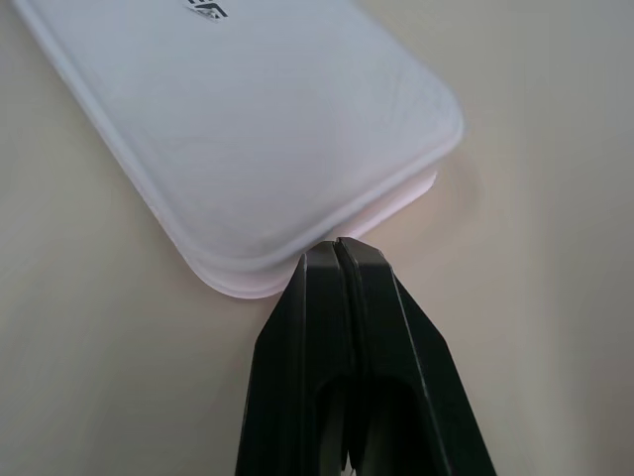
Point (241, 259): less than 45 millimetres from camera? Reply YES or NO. NO.
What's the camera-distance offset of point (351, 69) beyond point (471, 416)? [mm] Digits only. 61
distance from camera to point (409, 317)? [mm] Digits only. 64
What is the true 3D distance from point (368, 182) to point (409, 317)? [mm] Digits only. 43
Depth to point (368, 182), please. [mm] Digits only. 97
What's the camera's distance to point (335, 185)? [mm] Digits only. 97
